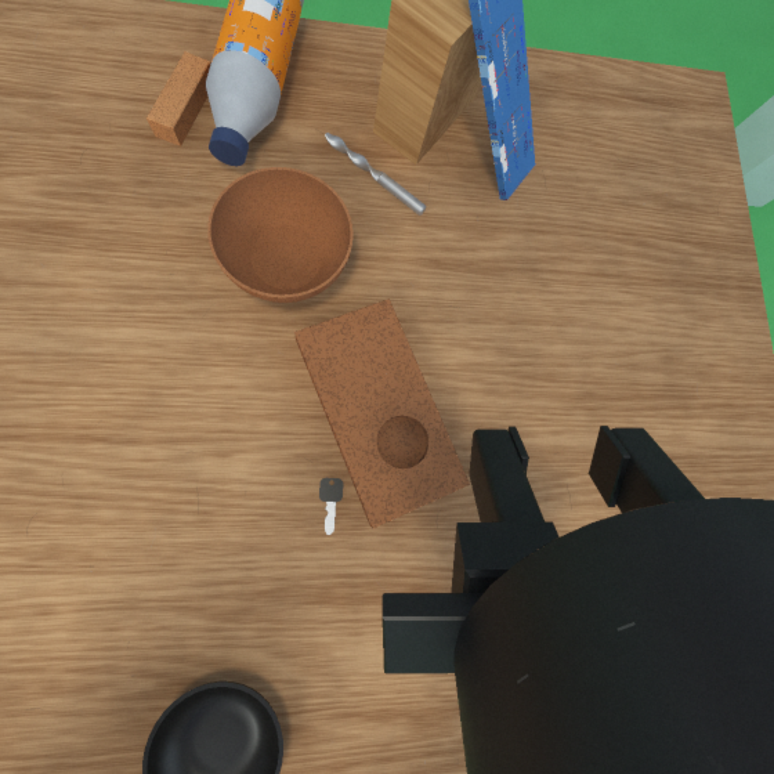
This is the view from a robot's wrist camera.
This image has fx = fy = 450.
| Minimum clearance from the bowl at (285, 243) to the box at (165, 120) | 87 mm |
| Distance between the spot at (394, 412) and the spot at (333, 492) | 81 mm |
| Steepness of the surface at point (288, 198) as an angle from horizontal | 58° |
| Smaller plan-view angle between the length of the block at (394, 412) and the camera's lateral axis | 67° |
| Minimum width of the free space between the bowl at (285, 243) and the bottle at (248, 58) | 28 mm |
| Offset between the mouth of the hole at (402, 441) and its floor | 9 mm |
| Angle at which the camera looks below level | 76° |
